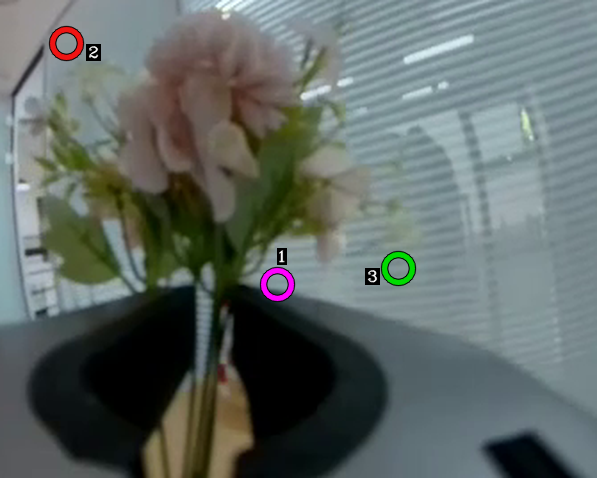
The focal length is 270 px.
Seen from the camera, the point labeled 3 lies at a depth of 21 inches.
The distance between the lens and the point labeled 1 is 24 inches.
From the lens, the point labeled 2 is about 29 inches away.
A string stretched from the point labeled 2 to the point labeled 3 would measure 64 inches.
